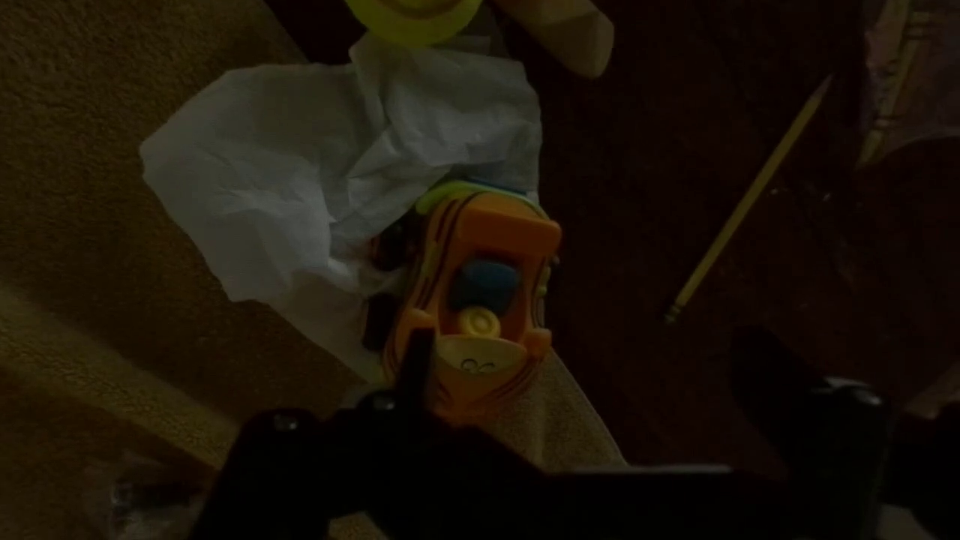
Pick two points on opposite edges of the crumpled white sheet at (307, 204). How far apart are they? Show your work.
Actual size ≈ 14.7 cm
Endpoints: (230, 298), (437, 48)
Size in pixels = √((437 - 230)² + (298 - 48)²) = 325 px
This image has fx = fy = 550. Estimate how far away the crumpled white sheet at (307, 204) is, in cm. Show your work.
Depth = focal length × actual size / size in pixels = 550 × 14.7 / 325 = 24.9 cm
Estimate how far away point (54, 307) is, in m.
0.252
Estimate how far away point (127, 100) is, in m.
0.237
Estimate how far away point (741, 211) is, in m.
0.332
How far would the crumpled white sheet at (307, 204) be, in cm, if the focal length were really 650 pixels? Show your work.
Depth = focal length × actual size / size in pixels = 650 × 14.7 / 325 = 29.4 cm
